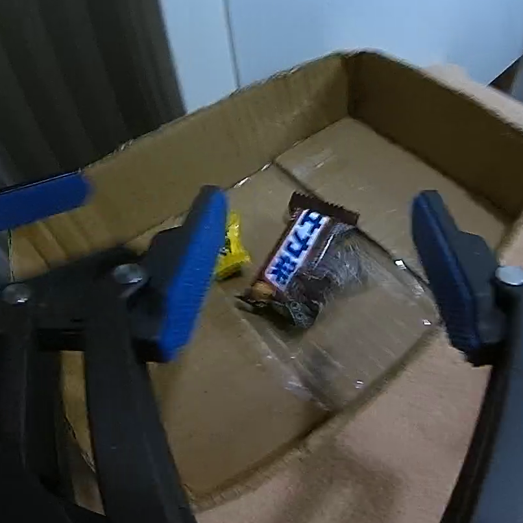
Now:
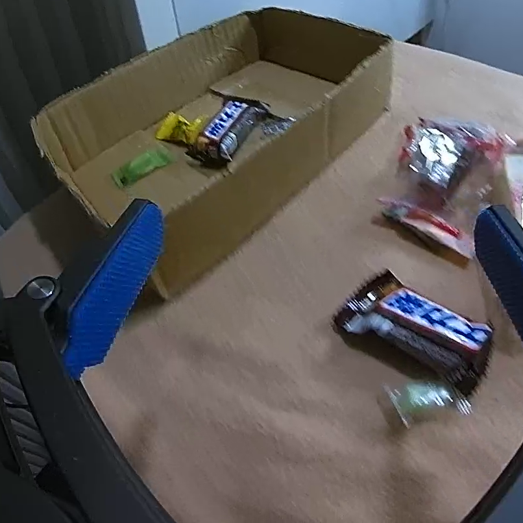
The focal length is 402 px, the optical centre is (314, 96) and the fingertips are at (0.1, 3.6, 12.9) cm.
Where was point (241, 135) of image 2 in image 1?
[318, 276]
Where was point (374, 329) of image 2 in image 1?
out of view
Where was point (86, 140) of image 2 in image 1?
[93, 235]
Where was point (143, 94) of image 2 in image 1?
[178, 169]
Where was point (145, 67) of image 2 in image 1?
[181, 136]
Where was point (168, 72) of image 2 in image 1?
[217, 141]
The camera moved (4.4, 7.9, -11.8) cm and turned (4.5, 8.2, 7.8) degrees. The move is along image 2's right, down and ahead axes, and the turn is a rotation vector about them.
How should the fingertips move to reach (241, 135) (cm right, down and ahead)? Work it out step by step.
Match in image 1: (318, 276)
Lens distortion: large, but it has little effect on this depth
With the camera's turn undone = (318, 276) rotated by (-4.5, -8.2, -7.8) degrees = (287, 318)
Parallax in y = 318 - 135 = 183 px
Pixels from centre = 318 - 96 = 222 px
Depth = (focal length × move down - pixels from centre × move ahead) / parallax = (402 × 7.9 - 222 × (-11.8)) / 183 = (3175.8 - (-2619.6)) / 183 = 5795.4 / 183 = 31.7 cm
Right of the camera = (x - centre x) × depth / focal length = (241 - 314) × 31.7 / 402 = -5.8 cm
Down from the camera = (y - centre y) × depth / focal length = (135 - 96) × 31.7 / 402 = 3.1 cm
From the fingertips = (right, down, depth) - fingertips = (-5.8, 3.1, 31.7) - (0.1, 3.6, 12.9) = (-5.9, -0.5, 18.8) cm
Between the fingers? no
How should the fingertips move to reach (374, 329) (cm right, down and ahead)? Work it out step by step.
Match in image 1: out of view, so can't triangulate
Depth by eye ≈ 16.8 cm
Right of the camera ≈ 2.9 cm
Down from the camera ≈ 11.2 cm
From the fingertips = (right, down, depth) - fingertips = (2.9, 11.2, 16.8) - (0.1, 3.6, 12.9) = (2.8, 7.6, 3.9) cm
Between the fingers? no
